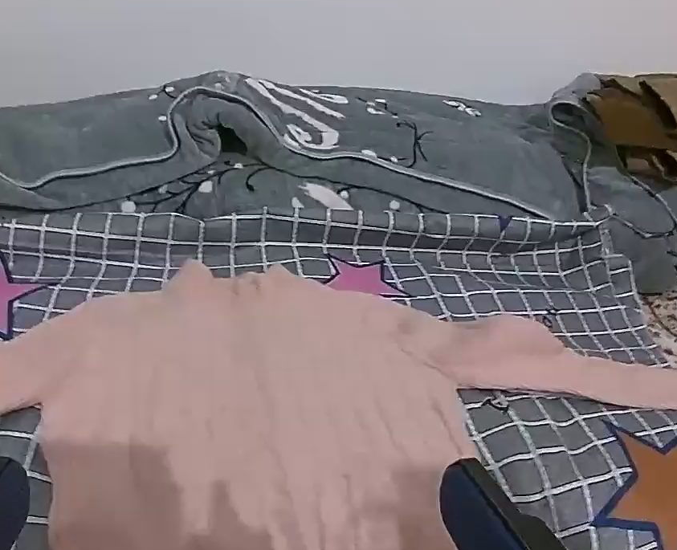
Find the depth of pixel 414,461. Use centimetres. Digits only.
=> 37
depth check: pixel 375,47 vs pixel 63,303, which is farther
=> pixel 375,47
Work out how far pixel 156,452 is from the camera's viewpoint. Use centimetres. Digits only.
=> 34
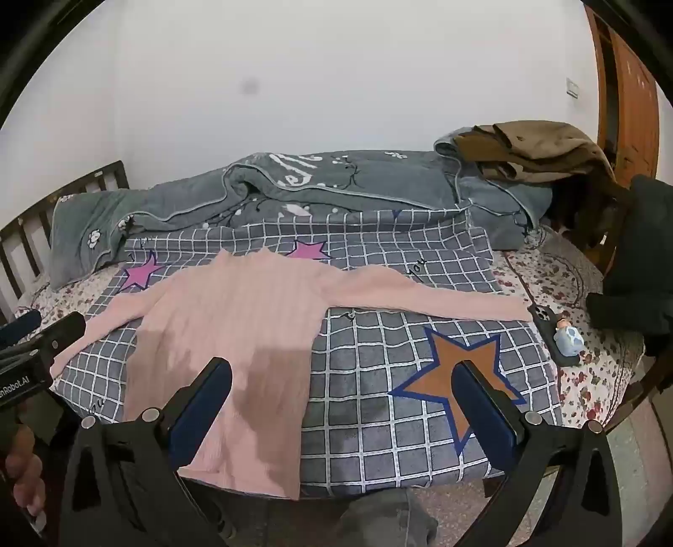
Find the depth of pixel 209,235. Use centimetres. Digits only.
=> 63
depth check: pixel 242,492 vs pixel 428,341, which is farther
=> pixel 428,341
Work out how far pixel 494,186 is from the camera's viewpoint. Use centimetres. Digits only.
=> 58
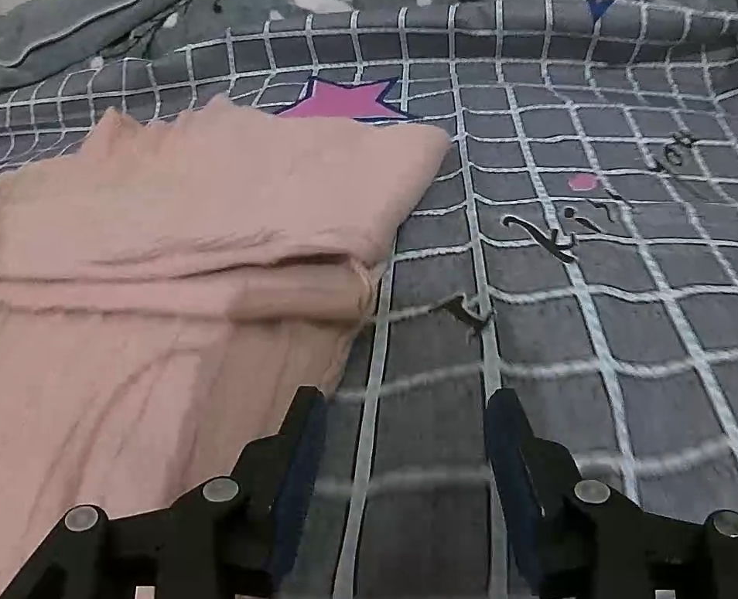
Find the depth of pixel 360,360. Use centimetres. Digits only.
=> 18
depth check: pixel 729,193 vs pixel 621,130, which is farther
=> pixel 621,130
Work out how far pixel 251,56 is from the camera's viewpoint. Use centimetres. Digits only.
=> 41
